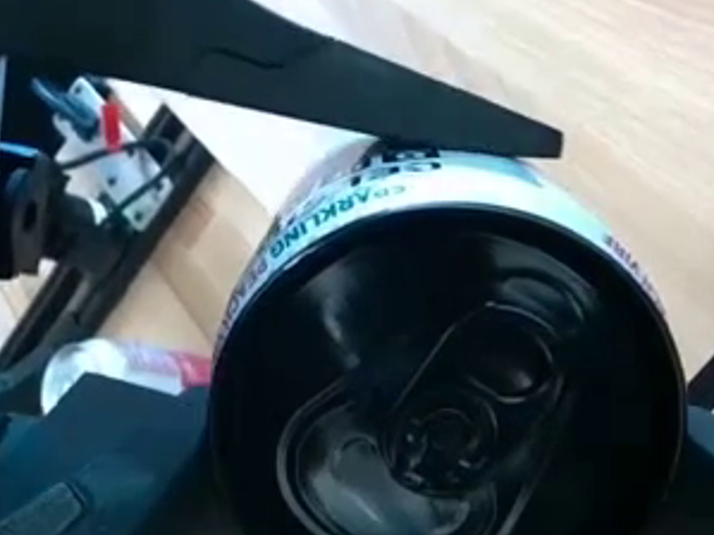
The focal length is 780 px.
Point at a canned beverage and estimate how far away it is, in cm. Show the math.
Location: (447, 419)
Opposite edges: (213, 372), (684, 412)
Span in pixels = sqrt((684 - 213)**2 + (412 - 372)**2) = 473 px
Physical span ~ 5.6 cm
Distance = focal length * physical span / span in pixels = 780 * 5.6 / 473 = 9.2 cm
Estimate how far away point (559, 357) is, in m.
0.092
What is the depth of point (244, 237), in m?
0.613
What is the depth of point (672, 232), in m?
0.288
